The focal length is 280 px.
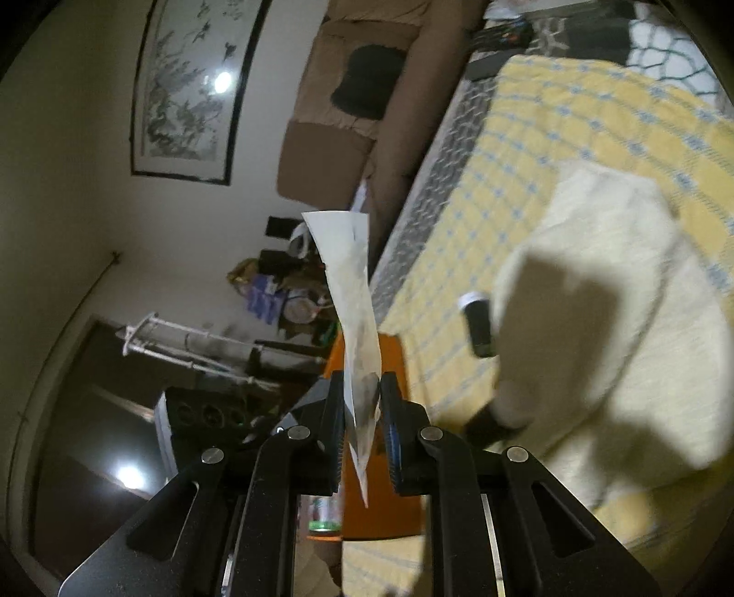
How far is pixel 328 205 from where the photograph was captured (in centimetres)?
165.2

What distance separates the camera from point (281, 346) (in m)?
1.512

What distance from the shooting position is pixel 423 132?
2.682 ft

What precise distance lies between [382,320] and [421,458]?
0.520m

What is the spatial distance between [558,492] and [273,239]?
2122mm

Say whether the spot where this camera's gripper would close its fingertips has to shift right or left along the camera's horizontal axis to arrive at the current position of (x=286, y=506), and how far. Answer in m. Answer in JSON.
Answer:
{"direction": "left", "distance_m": 0.017}

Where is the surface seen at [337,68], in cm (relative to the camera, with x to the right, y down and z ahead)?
(-10.7, -113.0, 99.7)

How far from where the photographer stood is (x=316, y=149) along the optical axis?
139.2 centimetres

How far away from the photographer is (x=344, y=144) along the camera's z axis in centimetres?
131.9

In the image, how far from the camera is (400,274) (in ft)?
1.781

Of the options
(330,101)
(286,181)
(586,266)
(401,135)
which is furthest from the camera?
(286,181)

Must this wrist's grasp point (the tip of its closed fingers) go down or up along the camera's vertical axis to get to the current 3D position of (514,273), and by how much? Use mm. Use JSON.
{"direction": "up", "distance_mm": 62}

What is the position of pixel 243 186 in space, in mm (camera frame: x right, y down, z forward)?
(-810, -819, 1721)

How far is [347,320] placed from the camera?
10.4 centimetres

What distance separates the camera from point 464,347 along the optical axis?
11.50 inches

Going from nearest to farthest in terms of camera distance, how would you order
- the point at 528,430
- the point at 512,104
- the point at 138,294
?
the point at 528,430 < the point at 512,104 < the point at 138,294

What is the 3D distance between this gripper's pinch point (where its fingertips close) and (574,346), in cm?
13.5

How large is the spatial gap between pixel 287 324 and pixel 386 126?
1.485 metres

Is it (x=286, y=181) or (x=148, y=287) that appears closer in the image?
(x=286, y=181)

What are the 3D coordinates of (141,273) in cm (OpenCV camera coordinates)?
(-215.3, -30.6, 216.8)

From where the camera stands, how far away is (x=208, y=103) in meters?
1.291

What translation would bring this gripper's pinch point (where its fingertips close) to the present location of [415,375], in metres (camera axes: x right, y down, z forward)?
(0.076, 0.061, 0.249)

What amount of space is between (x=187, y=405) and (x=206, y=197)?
207.6 centimetres

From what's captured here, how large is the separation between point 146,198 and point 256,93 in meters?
1.279

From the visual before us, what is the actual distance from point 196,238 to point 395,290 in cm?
206.2

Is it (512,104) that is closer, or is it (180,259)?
(512,104)
